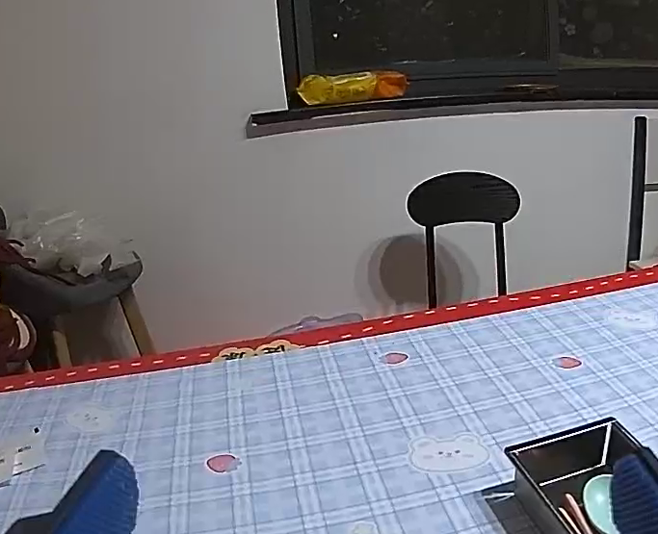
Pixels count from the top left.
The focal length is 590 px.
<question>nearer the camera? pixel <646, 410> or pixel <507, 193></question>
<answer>pixel <646, 410></answer>
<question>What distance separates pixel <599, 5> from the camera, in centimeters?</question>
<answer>149.9</answer>
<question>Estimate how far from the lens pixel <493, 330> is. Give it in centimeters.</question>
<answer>65.4</answer>
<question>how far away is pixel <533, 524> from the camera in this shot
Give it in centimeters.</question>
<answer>37.2</answer>
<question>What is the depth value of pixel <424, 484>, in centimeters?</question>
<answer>42.9</answer>
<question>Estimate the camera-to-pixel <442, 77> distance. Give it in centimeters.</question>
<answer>146.4</answer>
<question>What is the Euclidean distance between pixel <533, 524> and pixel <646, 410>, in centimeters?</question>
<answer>18.2</answer>
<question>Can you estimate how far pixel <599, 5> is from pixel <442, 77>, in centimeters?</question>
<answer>57.4</answer>
